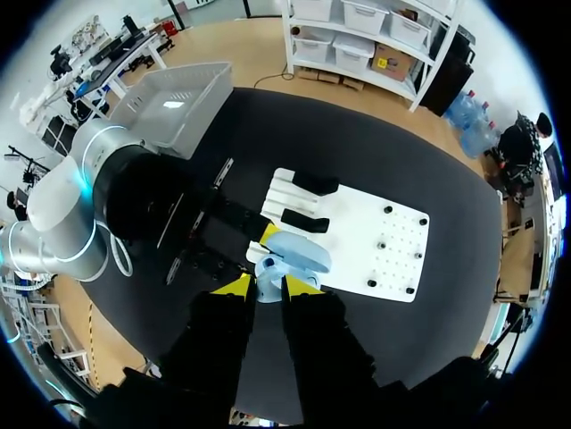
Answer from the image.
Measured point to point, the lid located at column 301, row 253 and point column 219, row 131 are 33 centimetres apart.
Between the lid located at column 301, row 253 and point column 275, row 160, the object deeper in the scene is point column 275, row 160.
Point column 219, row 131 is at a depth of 36 centimetres.
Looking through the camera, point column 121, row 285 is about 29 centimetres away.
